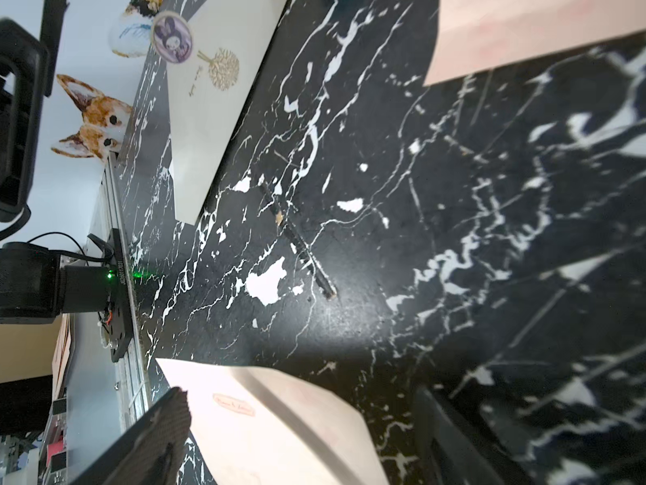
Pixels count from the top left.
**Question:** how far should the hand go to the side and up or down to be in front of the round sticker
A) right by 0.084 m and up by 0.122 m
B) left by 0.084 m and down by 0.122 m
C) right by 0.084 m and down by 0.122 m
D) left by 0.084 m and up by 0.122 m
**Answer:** D

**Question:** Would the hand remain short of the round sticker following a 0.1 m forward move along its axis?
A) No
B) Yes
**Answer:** B

